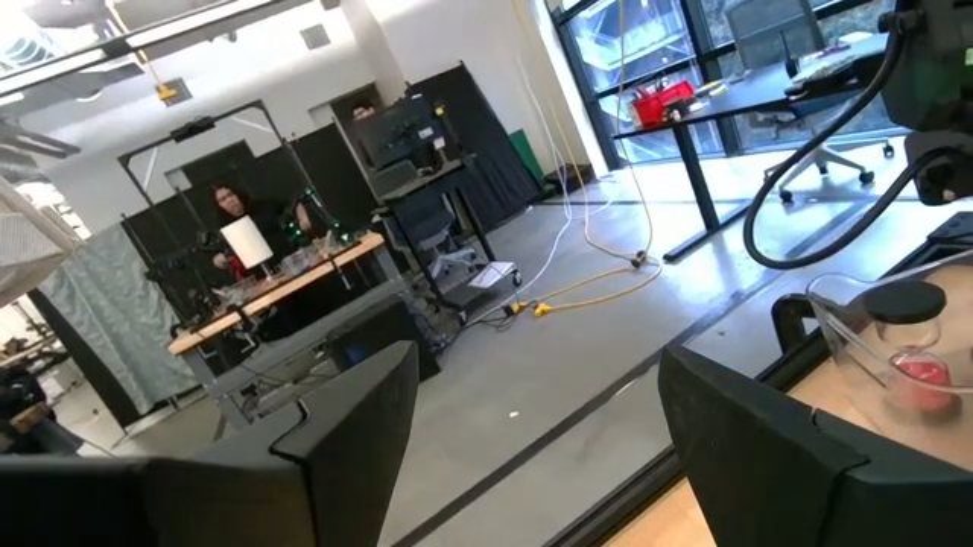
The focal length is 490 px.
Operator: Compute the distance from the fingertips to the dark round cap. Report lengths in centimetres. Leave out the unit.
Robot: 37.4
